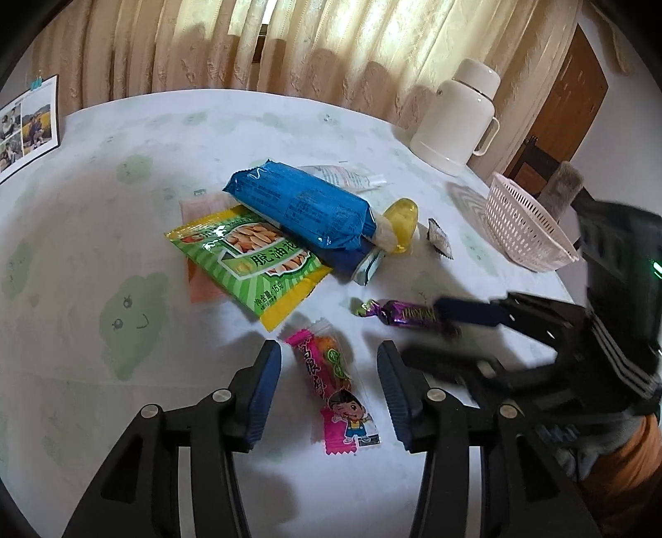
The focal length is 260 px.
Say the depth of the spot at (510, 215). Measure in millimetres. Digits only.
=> 264
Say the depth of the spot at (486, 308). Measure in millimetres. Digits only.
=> 143
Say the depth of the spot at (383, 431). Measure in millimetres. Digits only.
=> 119
